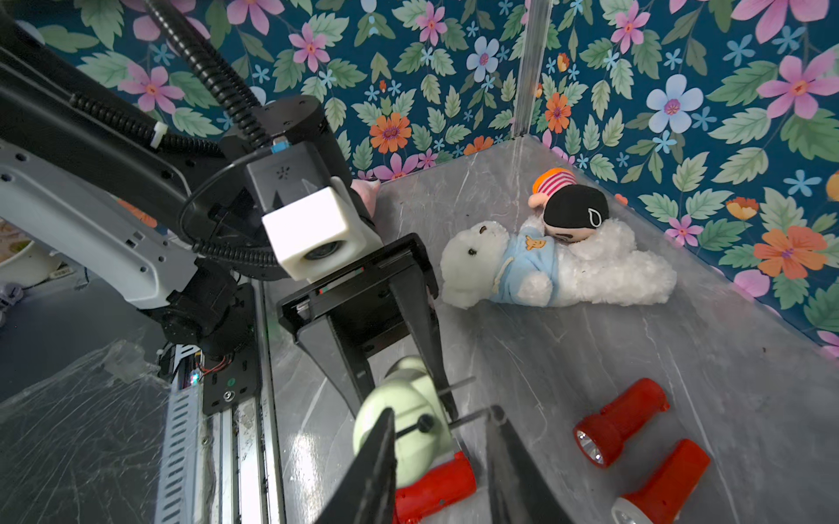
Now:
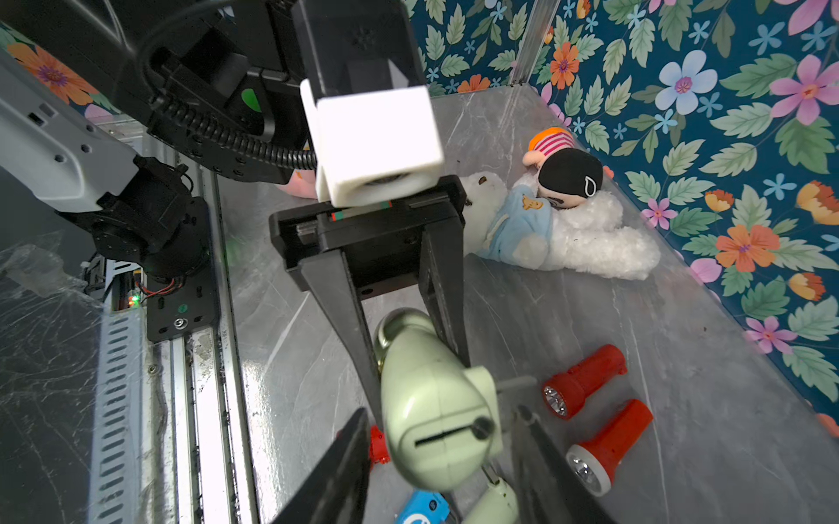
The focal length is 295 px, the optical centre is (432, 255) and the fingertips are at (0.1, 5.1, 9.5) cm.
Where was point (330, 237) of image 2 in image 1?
[318, 307]
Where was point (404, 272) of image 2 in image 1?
[395, 324]
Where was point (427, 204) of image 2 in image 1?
[393, 262]
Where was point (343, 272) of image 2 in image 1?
[329, 331]
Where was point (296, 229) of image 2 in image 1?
[297, 308]
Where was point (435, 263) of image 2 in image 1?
[401, 306]
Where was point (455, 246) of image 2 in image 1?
[418, 288]
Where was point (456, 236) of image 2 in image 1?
[418, 280]
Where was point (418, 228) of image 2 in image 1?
[385, 282]
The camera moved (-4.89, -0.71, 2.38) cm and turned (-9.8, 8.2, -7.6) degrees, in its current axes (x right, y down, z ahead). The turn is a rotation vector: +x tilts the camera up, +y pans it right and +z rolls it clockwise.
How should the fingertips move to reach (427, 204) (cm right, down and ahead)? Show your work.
Same point in image 1: (393, 262)
Lens distortion: small
Without the rotation = (393, 262) rotated by (9.8, -8.2, 7.6) degrees = (351, 202)
Disparity in x = 351 - 427 = -76 px
Pixels from centre = 351 - 432 = -81 px
Depth = (focal length × move right - pixels from centre × move ahead) / disparity = (295 × (-4.89) - (-81) × 2.38) / (-76) = (-1442.55 - (-192.78)) / (-76) = -1249.77 / (-76) = 16.4 cm
Right of the camera = (x - centre x) × depth / focal length = (427 - 432) × 16.4 / 295 = -0.3 cm
Down from the camera = (y - centre y) × depth / focal length = (204 - 255) × 16.4 / 295 = -2.8 cm
From the fingertips = (right, down, depth) - fingertips = (-0.3, -2.8, 16.4) - (0.1, 5.1, 9.5) = (-0.4, -7.9, 6.9) cm
Between the fingers? no
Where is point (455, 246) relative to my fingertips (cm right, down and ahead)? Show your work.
Same point in image 1: (418, 288)
Lens distortion: small
Without the rotation = (418, 288) rotated by (9.8, -8.2, 7.6) degrees = (374, 233)
Disparity in x = 374 - 455 = -81 px
Pixels from centre = 374 - 432 = -58 px
Depth = (focal length × move right - pixels from centre × move ahead) / disparity = (295 × (-4.89) - (-58) × 2.38) / (-81) = (-1442.55 - (-138.04)) / (-81) = -1304.51 / (-81) = 16.1 cm
Right of the camera = (x - centre x) × depth / focal length = (455 - 432) × 16.1 / 295 = 1.3 cm
Down from the camera = (y - centre y) × depth / focal length = (246 - 255) × 16.1 / 295 = -0.5 cm
From the fingertips = (right, down, depth) - fingertips = (1.3, -0.5, 16.1) - (0.1, 5.1, 9.5) = (1.2, -5.6, 6.6) cm
Between the fingers? no
